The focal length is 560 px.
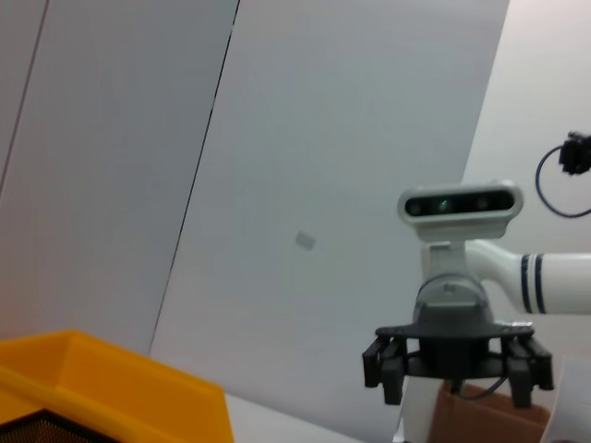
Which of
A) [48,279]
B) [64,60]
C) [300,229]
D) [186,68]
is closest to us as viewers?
[64,60]

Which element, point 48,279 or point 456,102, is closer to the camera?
point 48,279

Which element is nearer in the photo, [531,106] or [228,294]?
[228,294]

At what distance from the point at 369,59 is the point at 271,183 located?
0.754ft

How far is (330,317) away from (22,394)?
485 mm

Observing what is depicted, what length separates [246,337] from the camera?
870 mm

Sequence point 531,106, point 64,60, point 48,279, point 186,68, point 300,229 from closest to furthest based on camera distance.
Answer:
point 64,60 → point 48,279 → point 186,68 → point 300,229 → point 531,106

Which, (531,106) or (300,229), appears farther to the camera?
(531,106)

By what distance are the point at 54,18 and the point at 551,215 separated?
187.2 centimetres

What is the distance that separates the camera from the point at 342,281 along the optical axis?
2.768ft

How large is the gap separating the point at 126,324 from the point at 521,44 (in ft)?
5.75

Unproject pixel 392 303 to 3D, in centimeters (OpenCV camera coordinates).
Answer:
(15.3, 11.7, 83.1)

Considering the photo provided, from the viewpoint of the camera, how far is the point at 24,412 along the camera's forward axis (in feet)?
1.47

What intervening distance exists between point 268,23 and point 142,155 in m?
0.30

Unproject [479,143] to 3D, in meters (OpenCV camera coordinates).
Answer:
(0.681, -0.290, 2.027)

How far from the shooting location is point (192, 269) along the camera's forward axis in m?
0.88

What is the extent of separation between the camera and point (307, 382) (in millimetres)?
856

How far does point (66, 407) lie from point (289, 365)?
1.538 ft

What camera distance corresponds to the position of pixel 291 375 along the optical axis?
86.0 cm

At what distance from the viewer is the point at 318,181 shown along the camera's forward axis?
2.765ft

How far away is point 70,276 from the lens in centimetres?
63.2

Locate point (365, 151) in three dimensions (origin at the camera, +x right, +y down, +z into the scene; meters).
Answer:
(0.111, -0.107, 0.828)

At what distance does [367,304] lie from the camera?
838 mm
